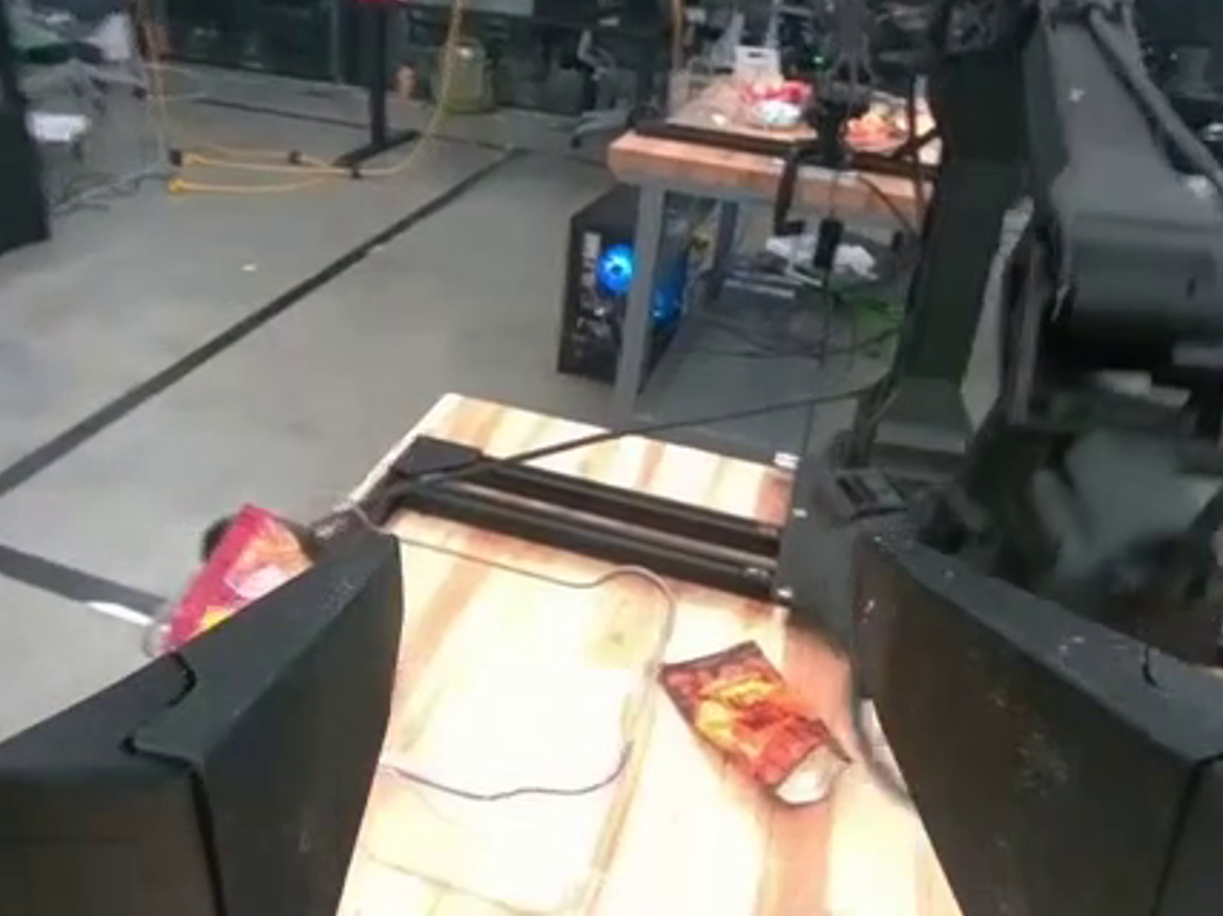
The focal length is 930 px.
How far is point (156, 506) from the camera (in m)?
2.15
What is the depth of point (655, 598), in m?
0.68
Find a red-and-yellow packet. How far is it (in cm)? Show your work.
Position in the image: (739, 704)
Endpoints: (701, 658), (820, 798)
Size in pixels = sqrt((820 - 701)^2 + (798 - 658)^2) = 184 px
Actual size: about 11.7 cm
Depth = focal length * actual size / size in pixels = 930 * 11.7 / 184 = 59.1 cm
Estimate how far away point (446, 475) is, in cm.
77.6
